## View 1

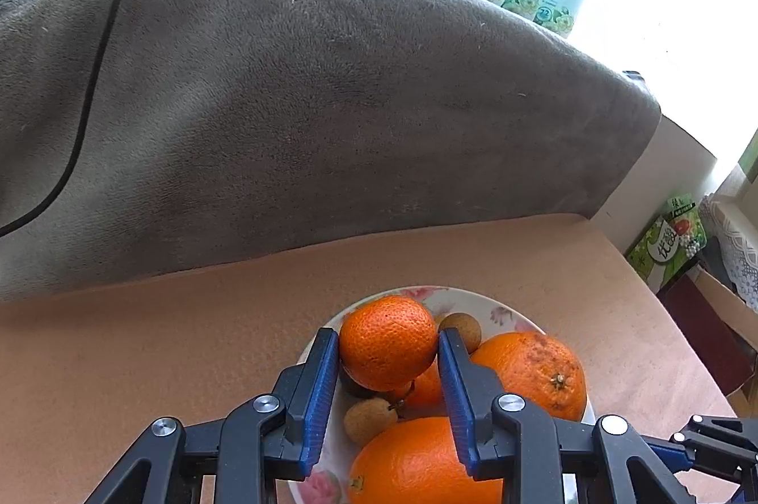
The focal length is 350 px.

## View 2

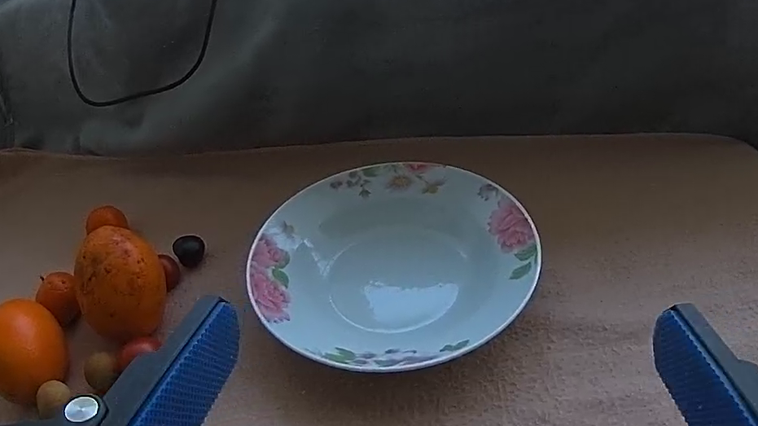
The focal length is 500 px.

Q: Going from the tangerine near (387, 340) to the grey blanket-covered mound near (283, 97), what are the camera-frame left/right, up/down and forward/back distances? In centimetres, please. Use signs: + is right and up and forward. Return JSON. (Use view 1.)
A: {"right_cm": -4.6, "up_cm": 9.6, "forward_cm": 2.6}
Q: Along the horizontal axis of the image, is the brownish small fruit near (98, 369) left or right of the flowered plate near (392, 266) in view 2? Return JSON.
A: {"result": "left"}
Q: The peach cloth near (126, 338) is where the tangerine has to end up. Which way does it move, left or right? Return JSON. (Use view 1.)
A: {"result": "left"}
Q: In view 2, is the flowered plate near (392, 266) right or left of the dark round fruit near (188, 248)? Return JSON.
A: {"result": "right"}
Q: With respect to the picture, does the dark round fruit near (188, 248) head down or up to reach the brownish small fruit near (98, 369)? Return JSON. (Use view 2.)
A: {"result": "down"}
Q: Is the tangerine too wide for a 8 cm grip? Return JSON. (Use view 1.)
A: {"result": false}
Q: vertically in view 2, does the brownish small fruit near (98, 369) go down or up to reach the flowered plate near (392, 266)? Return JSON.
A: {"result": "up"}
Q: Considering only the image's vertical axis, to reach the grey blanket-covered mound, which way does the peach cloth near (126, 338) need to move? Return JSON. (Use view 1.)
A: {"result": "up"}
